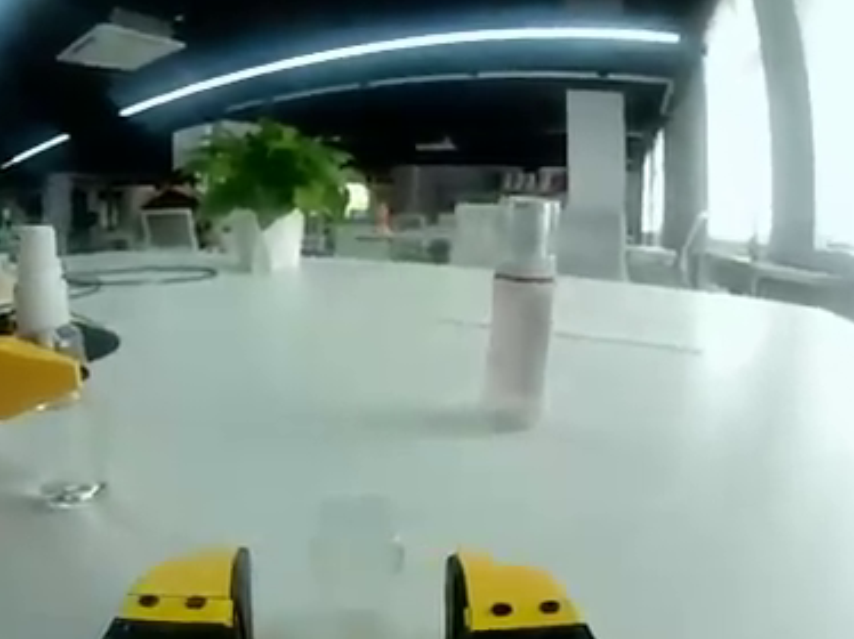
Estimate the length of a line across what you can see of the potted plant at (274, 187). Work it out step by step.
Actual size ~ 25.9 cm
Edges: (225, 223), (329, 149)
Size in pixels = sqrt((329 - 225)**2 + (223 - 149)**2) = 128 px
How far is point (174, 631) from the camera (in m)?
0.065
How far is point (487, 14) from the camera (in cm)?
318.4
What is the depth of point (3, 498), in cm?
15.9
